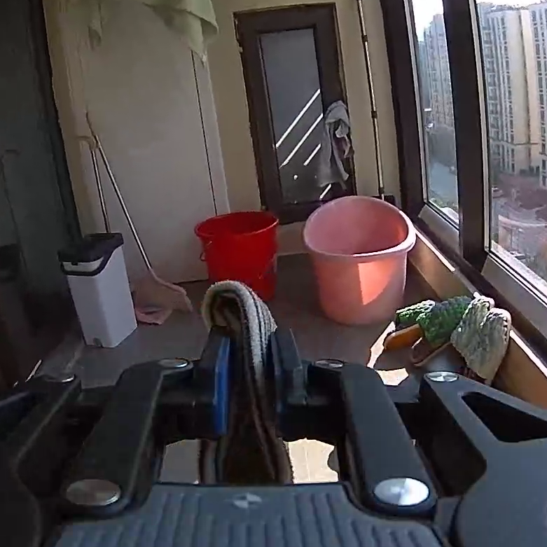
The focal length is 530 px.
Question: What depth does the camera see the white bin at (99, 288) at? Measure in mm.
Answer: 1812 mm

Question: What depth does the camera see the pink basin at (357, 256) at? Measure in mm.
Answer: 1706 mm

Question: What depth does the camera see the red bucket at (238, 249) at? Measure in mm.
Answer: 1997 mm

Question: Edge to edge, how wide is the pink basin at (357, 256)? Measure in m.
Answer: 0.337 m

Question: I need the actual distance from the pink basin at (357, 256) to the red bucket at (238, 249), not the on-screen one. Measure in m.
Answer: 0.494 m

